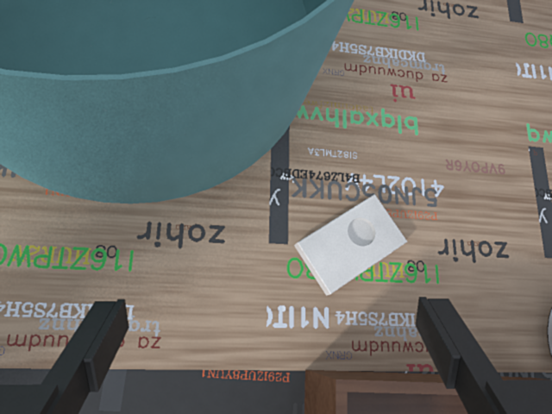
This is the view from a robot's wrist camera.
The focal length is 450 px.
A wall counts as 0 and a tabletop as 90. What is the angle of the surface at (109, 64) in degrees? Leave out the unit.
90

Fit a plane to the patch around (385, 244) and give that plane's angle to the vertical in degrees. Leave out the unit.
90

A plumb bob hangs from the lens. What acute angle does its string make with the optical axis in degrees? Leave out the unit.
19

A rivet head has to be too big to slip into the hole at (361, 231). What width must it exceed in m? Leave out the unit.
0.018

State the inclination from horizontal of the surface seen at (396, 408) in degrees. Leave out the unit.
0

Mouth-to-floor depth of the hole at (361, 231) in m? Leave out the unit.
0.004

